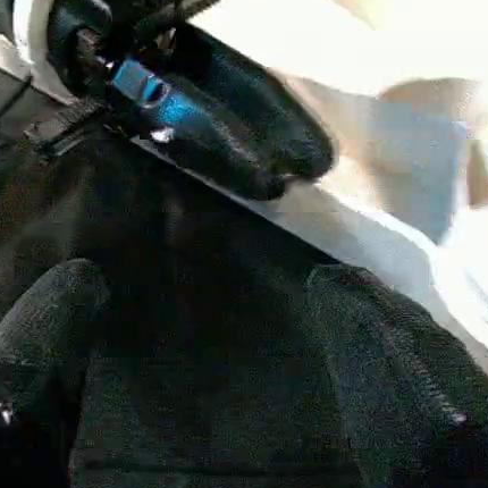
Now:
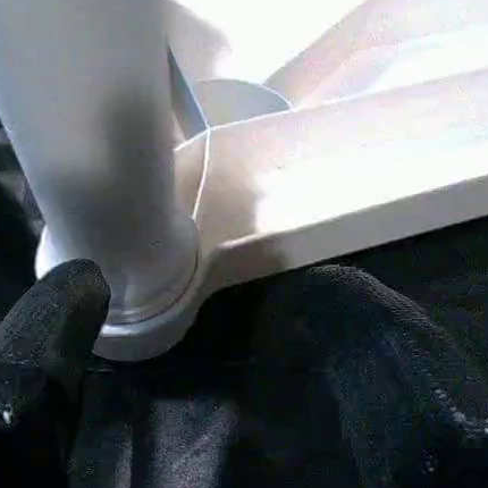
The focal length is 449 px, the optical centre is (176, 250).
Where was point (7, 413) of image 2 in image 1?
on the gripper
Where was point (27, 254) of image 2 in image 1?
hidden
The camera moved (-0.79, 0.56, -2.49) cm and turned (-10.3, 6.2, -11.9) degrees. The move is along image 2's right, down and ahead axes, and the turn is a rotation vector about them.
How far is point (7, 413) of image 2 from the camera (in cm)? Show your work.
In image 1: it moves with the camera, so can't triangulate
Depth ~ 6.0 cm
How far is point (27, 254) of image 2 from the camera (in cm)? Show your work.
In image 1: hidden, so can't triangulate
Depth ~ 18.1 cm
